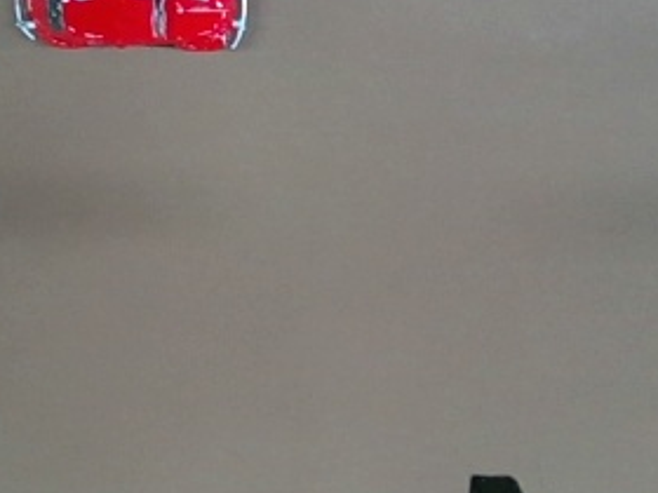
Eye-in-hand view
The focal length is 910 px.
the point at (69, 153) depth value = 491 mm
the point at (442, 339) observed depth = 560 mm
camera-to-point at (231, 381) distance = 556 mm
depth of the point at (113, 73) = 476 mm
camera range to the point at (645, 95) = 511 mm
